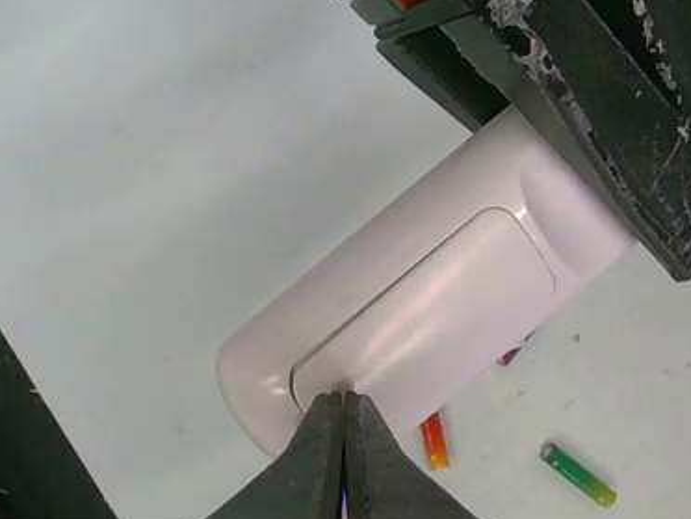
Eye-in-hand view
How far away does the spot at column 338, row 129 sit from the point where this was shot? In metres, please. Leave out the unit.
0.399
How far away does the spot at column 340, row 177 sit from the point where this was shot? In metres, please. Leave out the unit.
0.391
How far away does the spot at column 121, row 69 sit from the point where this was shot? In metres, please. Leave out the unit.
0.382
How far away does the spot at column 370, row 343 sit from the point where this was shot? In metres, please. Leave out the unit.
0.148
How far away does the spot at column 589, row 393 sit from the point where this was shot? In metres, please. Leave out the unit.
0.386
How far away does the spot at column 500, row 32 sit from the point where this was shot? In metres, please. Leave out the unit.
0.123
